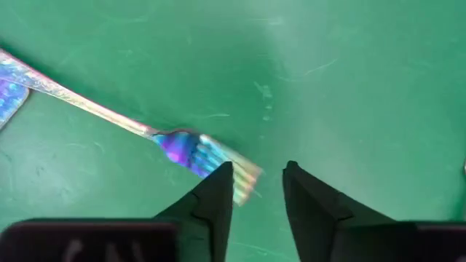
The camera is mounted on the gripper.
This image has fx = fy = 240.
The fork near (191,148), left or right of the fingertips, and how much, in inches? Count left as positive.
+1.5

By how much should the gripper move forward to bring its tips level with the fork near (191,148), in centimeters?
4.7

